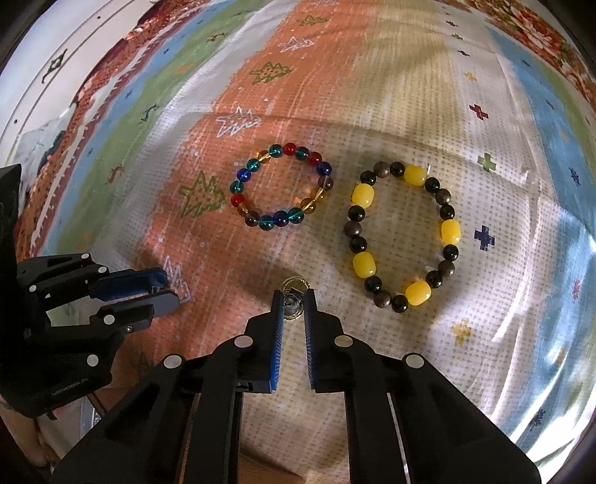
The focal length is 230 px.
<question>Compared to the spot at pixel (382, 175), how much farther from the lens is the spot at pixel (175, 115)? Use metres. Leave out the unit.</question>
<answer>0.057</answer>
<question>Between the spot at pixel (229, 202) and the spot at pixel (457, 339), which is nearer the lens?</question>
<answer>spot at pixel (457, 339)</answer>
<question>Camera distance of the spot at pixel (357, 58)? Use metres. Leave out the unit.</question>
<answer>0.157</answer>
<question>how far between the spot at pixel (457, 339) and the spot at pixel (175, 115)
Use metres. Leave out the unit.</question>
<answer>0.299</answer>
<question>depth from camera for the spot at pixel (148, 205)
Use metres. Leave out the unit.</question>
<answer>0.162</answer>
